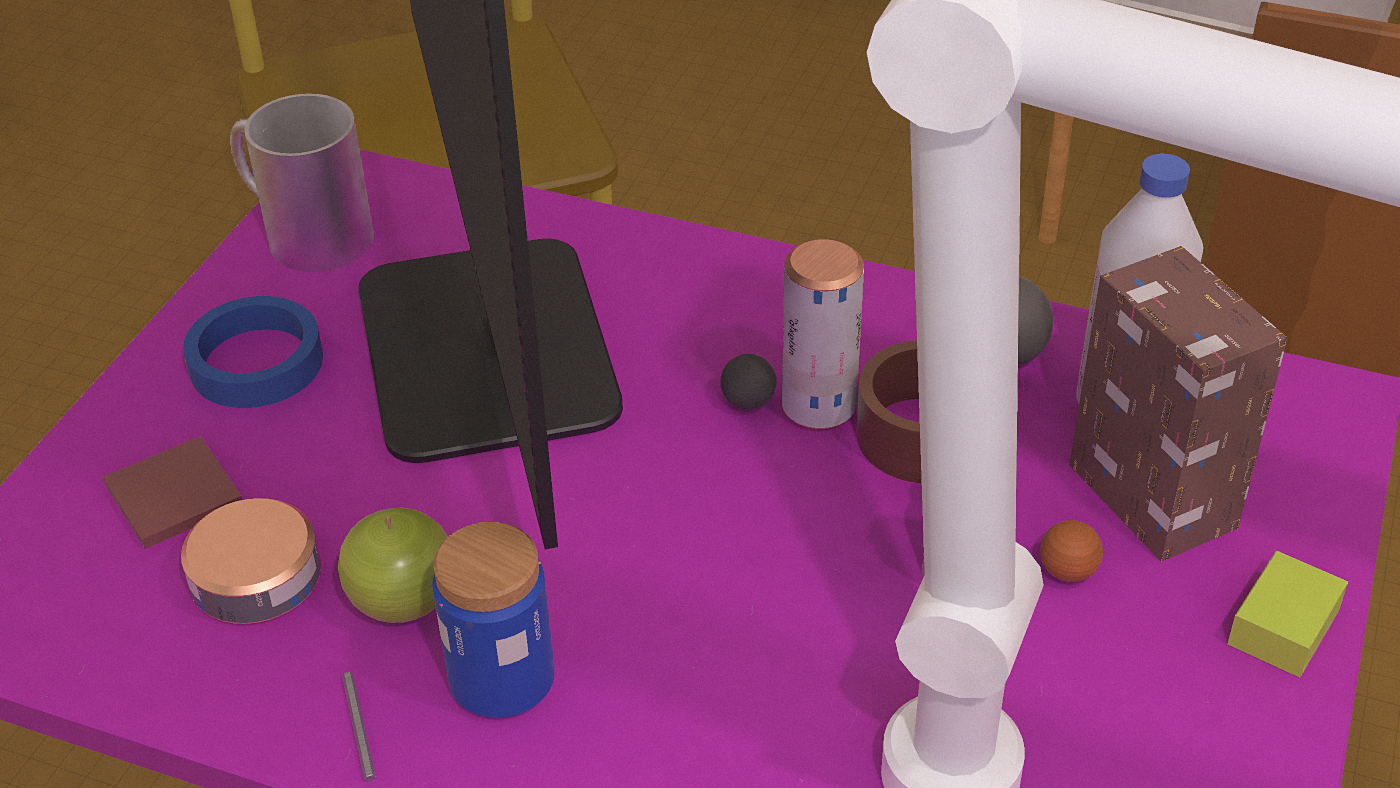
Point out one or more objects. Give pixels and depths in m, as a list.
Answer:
- box [1287,613]: 1.153 m
- tile [171,491]: 1.274 m

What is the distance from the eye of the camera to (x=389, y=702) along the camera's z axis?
1150mm

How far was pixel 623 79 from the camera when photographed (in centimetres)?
336.3

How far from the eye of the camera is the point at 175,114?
330.4cm

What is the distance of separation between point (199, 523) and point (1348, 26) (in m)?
1.736

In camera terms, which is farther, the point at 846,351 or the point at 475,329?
the point at 475,329

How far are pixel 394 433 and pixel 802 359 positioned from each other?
0.951 feet

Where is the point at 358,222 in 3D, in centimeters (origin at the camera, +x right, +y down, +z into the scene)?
(-26.5, -13.3, 145.6)

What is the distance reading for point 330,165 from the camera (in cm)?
140.4

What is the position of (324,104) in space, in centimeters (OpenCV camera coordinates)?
(-29.0, -22.3, 144.8)

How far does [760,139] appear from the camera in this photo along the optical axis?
3.219 m

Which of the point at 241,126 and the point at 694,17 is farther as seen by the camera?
the point at 694,17

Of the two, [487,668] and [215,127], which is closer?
[487,668]

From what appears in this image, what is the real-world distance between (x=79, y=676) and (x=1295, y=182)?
1.897 metres

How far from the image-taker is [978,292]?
0.832 metres

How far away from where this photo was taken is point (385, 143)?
2.430 meters

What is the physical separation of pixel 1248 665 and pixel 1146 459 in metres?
0.142

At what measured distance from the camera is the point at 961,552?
0.940 m
